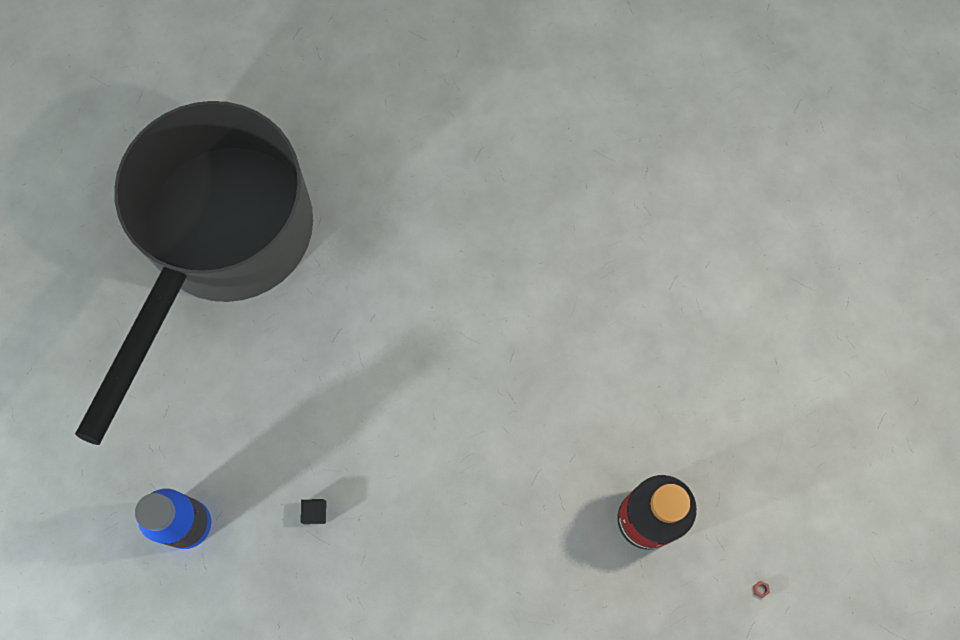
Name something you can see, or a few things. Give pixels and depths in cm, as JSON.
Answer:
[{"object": "bottle", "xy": [173, 519], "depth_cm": 91.9}, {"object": "cube", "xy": [313, 511], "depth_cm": 99.4}]

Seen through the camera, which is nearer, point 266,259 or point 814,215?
point 266,259

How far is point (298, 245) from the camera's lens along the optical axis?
105.1cm

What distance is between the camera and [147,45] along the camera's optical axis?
1148mm

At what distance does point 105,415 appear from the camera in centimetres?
91.9

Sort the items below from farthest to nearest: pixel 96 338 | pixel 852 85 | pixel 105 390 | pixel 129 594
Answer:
pixel 852 85 → pixel 96 338 → pixel 129 594 → pixel 105 390

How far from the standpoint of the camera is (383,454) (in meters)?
1.03

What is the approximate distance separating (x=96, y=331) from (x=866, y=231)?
0.76 metres

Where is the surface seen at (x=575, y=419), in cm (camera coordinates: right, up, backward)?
(9.0, -9.4, -103.9)

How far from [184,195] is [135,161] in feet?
0.25

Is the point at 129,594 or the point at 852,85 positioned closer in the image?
the point at 129,594

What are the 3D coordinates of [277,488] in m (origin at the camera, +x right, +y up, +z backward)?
(-0.188, -0.157, -1.021)

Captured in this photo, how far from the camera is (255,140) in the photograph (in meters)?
1.09

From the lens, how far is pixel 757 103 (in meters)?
1.13

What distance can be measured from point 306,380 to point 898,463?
0.56 meters

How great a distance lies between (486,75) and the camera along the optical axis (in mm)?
1138

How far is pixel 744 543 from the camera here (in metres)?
1.01

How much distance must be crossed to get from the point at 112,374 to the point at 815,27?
78.4 centimetres
